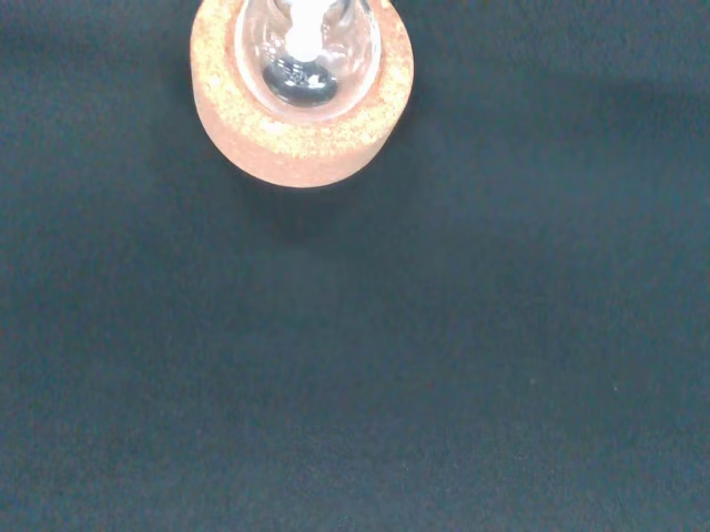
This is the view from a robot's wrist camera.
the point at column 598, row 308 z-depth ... 271 millimetres
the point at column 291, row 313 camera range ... 246 millimetres
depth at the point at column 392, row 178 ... 265 millimetres
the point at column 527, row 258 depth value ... 269 millimetres
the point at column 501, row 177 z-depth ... 275 millimetres
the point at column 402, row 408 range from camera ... 247 millimetres
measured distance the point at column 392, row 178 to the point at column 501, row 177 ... 46 millimetres
